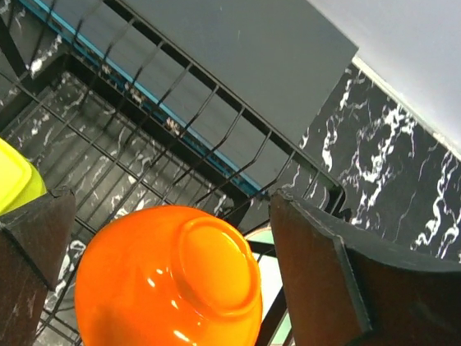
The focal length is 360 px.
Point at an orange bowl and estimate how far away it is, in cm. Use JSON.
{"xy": [167, 288], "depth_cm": 17.0}
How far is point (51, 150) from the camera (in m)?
0.436
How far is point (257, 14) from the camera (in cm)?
50.9
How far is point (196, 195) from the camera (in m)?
0.476
